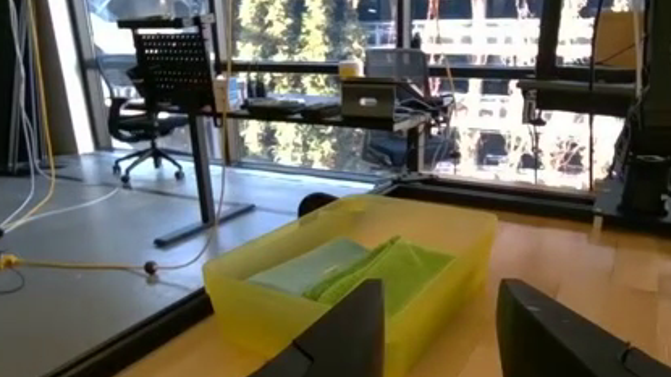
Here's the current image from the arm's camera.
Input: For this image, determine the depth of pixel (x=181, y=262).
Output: Approx. 2.80m
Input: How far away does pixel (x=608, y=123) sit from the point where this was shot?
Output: Approx. 1.11m
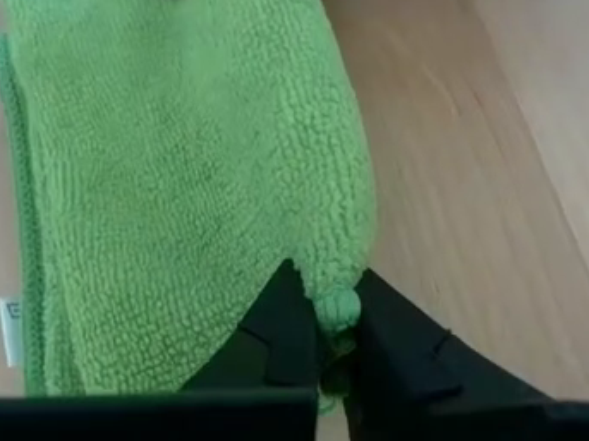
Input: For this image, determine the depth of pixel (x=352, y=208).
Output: Approx. 0.10m
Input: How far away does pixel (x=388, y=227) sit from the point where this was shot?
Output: Approx. 0.15m
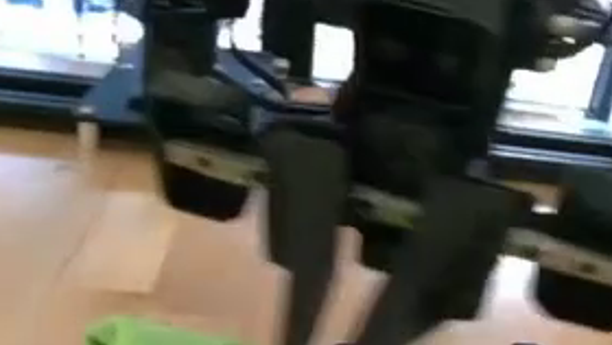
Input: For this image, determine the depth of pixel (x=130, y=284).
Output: Approx. 0.37m
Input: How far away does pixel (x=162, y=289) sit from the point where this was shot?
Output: Approx. 0.37m
